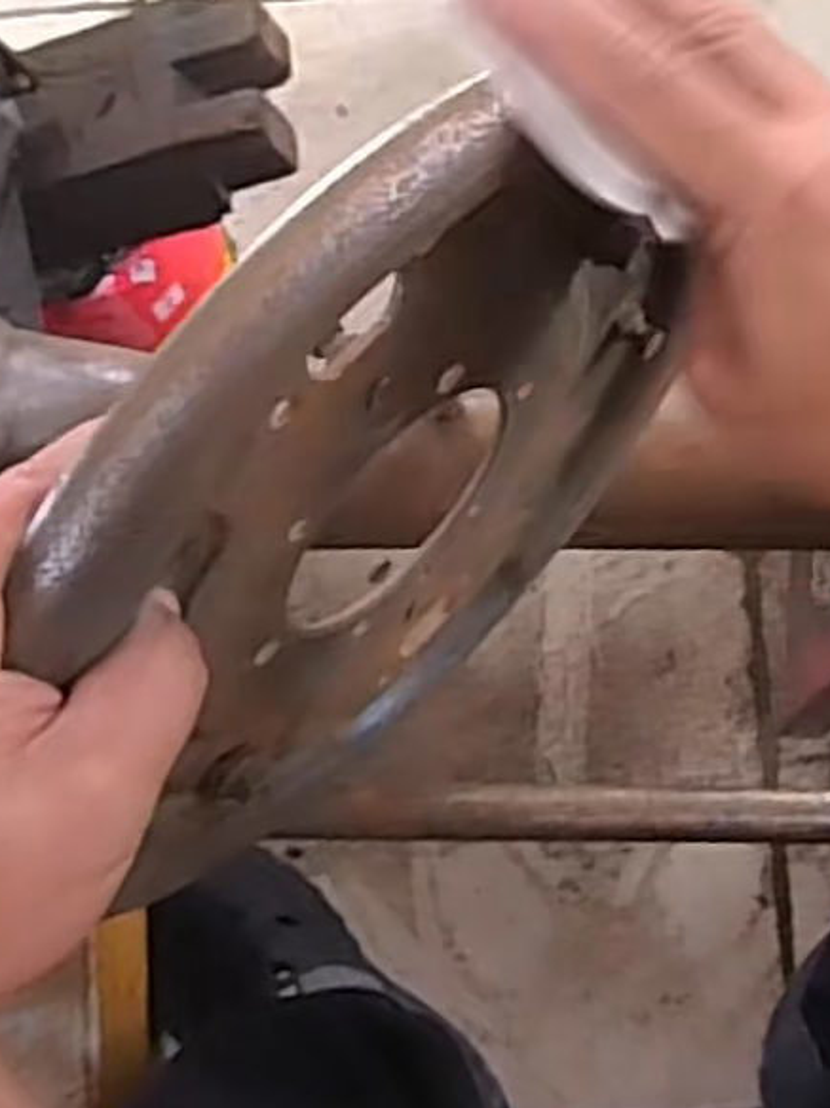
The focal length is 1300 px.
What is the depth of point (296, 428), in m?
0.361
